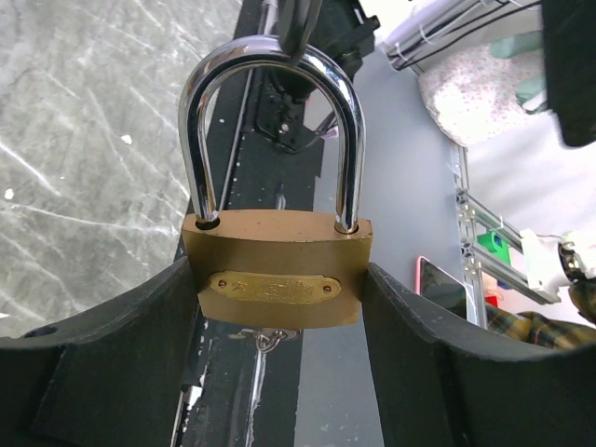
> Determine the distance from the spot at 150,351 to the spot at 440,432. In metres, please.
0.072
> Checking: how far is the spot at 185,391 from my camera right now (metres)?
0.313
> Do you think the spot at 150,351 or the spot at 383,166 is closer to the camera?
spot at 150,351
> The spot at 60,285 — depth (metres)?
0.276
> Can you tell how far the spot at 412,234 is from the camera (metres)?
0.611
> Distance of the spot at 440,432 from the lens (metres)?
0.071
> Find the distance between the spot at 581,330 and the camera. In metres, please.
0.892
